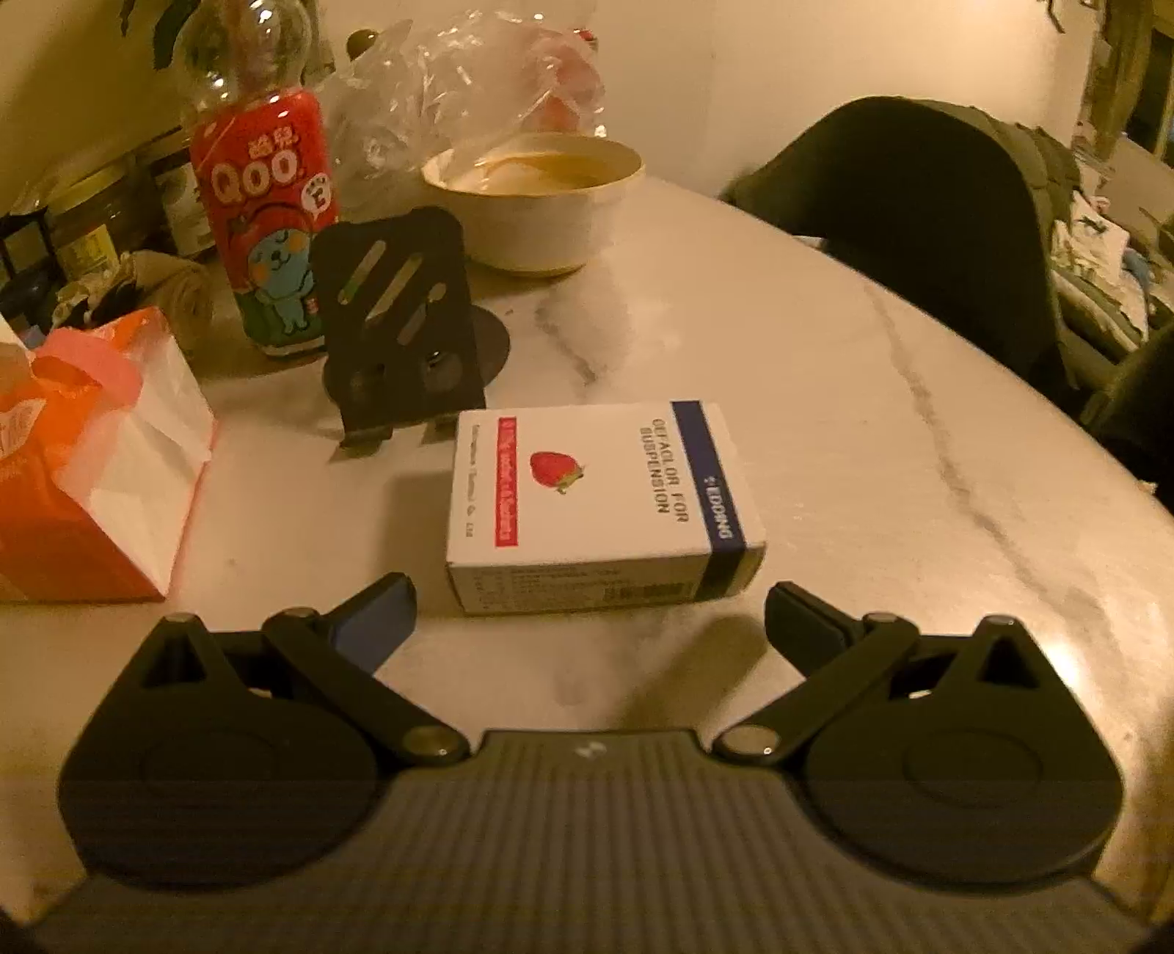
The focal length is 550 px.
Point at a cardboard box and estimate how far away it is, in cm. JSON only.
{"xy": [588, 505], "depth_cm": 14.9}
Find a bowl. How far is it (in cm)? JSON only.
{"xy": [536, 203], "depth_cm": 22.6}
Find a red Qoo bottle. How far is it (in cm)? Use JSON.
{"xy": [258, 144], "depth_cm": 15.5}
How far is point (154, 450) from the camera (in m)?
0.15
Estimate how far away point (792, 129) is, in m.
0.74
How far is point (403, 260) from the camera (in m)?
0.18
